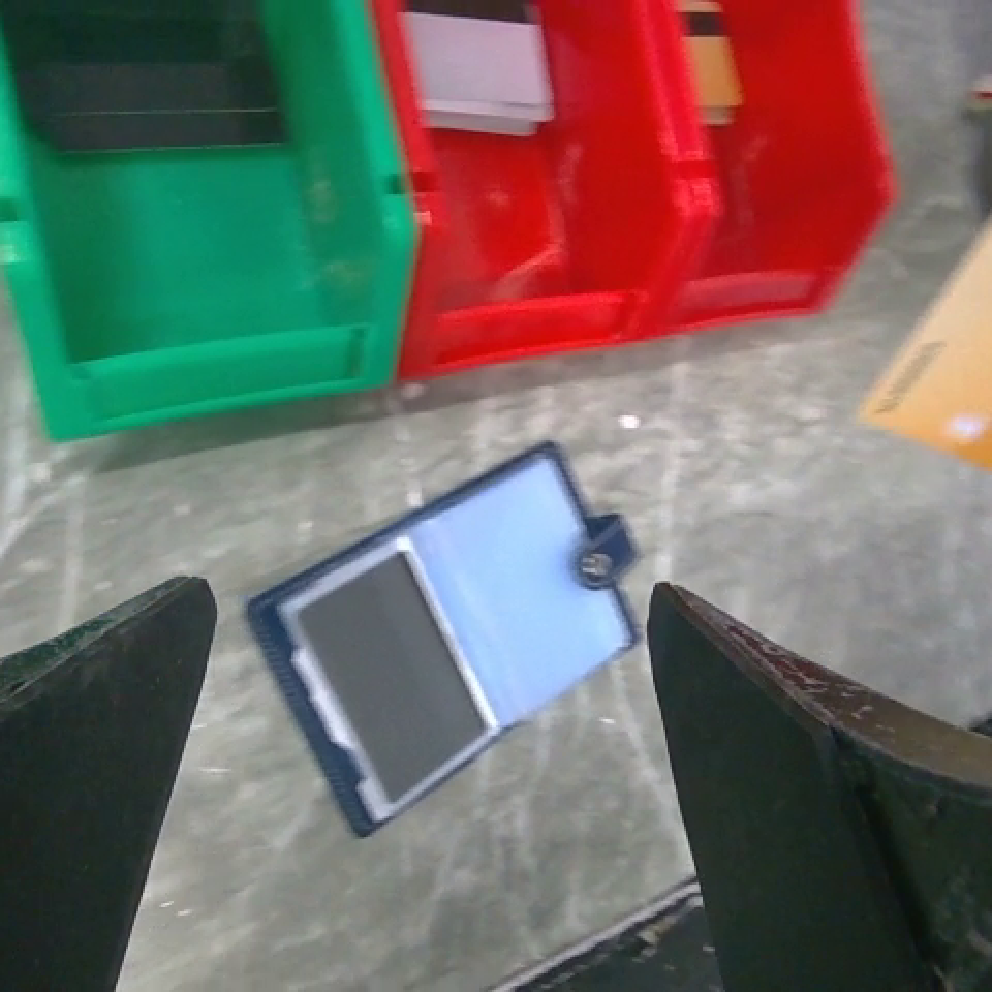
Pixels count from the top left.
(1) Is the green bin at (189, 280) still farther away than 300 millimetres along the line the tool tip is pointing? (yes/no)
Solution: no
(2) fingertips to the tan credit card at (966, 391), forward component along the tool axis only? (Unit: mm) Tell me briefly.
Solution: 79 millimetres.
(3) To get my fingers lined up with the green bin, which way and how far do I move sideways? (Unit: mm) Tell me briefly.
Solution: 107 millimetres to the left, more or less.
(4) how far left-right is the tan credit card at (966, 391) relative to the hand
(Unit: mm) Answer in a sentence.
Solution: It comes to 132 millimetres to the right.
